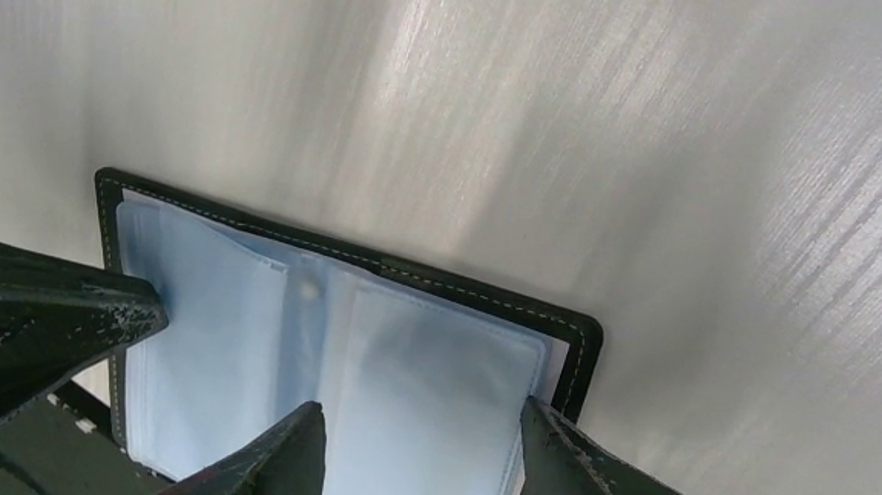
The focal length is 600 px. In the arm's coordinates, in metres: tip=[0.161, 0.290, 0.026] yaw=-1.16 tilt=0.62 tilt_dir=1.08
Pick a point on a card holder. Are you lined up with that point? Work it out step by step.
Card holder: at (342, 325)
Spot straight below the gripper: (442, 394)
Offset right in the picture ≈ -0.029 m
Offset up in the picture ≈ 0.015 m
Picture right, in the arm's axes = (cos(yaw), sin(yaw)) = (cos(-1.16), sin(-1.16)) = (0.399, -0.917)
Picture up, in the arm's axes = (-sin(yaw), cos(yaw)) = (0.917, 0.399)
Move = offset right × picture right + offset up × picture up = -0.029 × (0.399, -0.917) + 0.015 × (0.917, 0.399) = (0.002, 0.033) m
New position = tip + move = (0.161, 0.290) + (0.002, 0.033) = (0.163, 0.323) m
Length of the move = √(0.002² + 0.033²) = 0.033 m
Lined up (within 0.02 m)? 0.033 ≥ 0.02, so no
